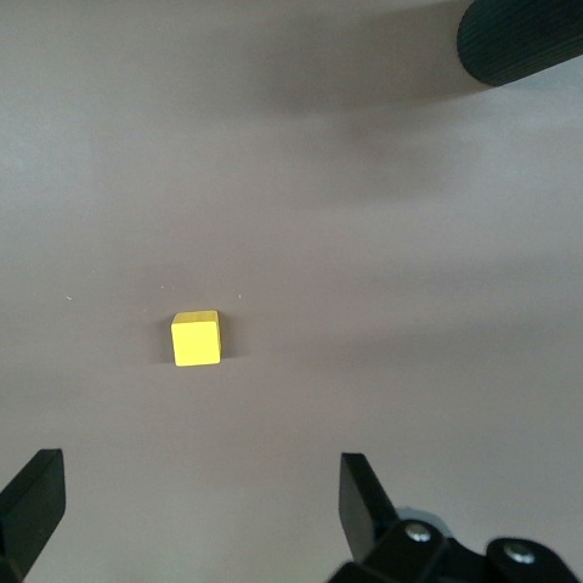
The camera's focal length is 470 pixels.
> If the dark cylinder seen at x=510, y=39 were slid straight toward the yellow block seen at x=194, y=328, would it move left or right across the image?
left
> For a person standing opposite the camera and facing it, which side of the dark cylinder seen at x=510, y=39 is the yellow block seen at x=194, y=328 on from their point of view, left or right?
right
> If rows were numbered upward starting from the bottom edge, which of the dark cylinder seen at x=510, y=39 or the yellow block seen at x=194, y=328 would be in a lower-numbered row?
the yellow block
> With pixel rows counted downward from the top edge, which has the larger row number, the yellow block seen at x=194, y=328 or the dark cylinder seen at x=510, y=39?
the yellow block
